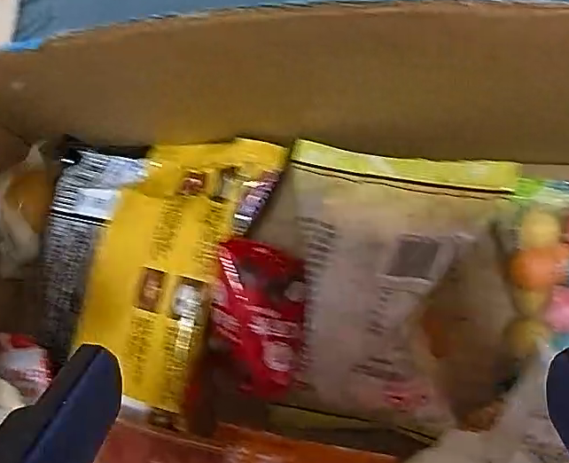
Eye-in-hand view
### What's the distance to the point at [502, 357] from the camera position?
200 mm.

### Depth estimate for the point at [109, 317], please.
223 mm.

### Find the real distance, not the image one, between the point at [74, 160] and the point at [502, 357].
215 mm.

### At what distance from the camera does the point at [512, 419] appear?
176 mm.

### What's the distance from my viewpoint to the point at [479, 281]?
195 mm.

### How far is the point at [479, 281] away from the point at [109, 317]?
151 mm.

